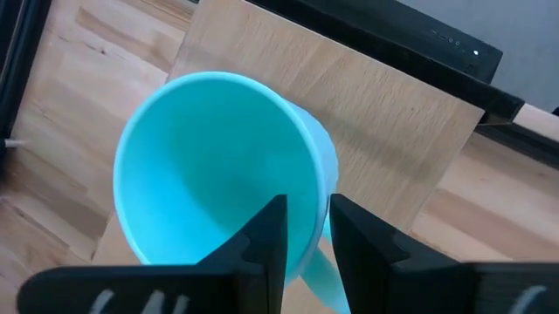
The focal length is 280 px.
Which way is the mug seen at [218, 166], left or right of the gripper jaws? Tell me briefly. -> Left for the mug seen at [218, 166].
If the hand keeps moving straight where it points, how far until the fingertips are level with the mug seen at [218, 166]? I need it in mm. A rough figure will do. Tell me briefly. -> Around 36 millimetres forward.
